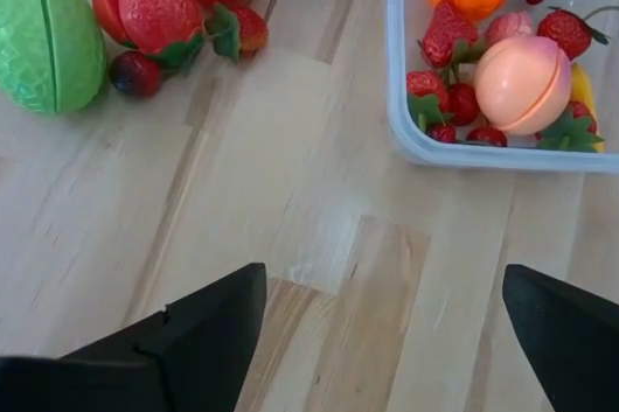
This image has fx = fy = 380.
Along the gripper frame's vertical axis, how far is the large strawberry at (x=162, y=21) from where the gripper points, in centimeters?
up: 8.1
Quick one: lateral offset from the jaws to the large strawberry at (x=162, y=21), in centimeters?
left: 10.2
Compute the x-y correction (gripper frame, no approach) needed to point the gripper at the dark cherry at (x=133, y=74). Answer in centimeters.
left: 12.0, up: 5.7
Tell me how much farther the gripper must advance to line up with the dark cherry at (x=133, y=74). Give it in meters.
0.104
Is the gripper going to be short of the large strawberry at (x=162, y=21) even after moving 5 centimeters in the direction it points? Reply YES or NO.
YES
